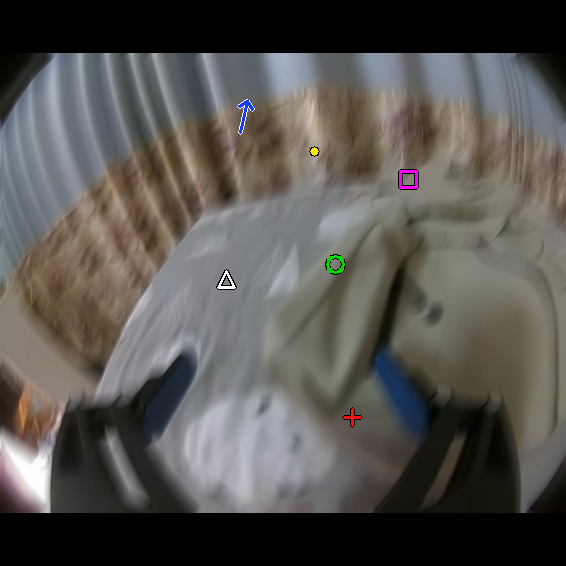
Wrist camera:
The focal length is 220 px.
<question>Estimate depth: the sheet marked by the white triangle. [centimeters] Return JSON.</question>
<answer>{"result_cm": 27.4}</answer>
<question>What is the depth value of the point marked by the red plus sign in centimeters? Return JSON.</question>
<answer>{"result_cm": 9.3}</answer>
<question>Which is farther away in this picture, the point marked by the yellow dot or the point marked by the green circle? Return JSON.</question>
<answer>{"result": "point marked by the yellow dot"}</answer>
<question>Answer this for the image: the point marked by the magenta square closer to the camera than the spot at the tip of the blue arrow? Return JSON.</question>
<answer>{"result": true}</answer>
